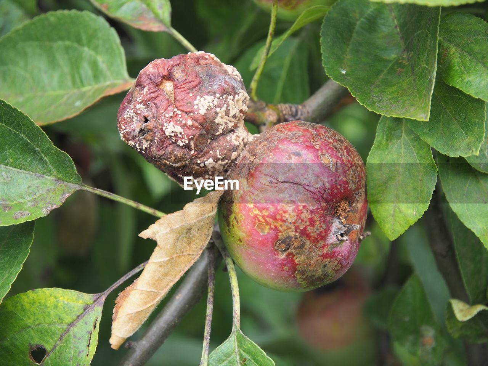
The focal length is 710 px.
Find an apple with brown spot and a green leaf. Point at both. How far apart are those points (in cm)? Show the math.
Apple with brown spot: pixel (294, 207), depth: about 26.9 cm
Green leaf: pixel (399, 177), depth: about 28.5 cm
Difference across the image: about 4.5 cm
Depth difference = 28.5 - 26.9 = 1.6 cm
Distance = sqrt(difference across the image^2 + depth difference^2) = sqrt(4.5^2 + 1.6^2) = 4.8 cm
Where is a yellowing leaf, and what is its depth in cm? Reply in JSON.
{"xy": [164, 262], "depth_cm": 27.4}
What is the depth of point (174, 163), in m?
0.281
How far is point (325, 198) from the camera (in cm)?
27.3
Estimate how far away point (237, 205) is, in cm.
27.9
